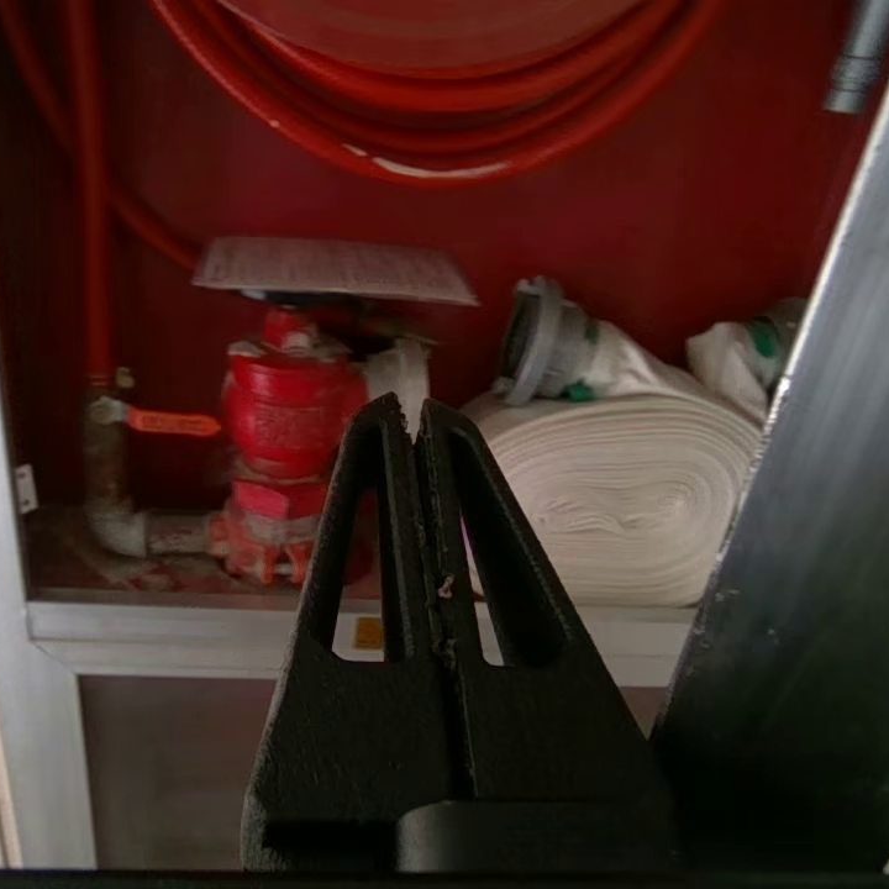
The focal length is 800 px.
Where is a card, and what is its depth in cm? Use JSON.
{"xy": [335, 269], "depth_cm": 54.7}
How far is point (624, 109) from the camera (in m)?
0.506
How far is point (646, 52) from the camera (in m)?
0.493
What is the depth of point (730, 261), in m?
0.672
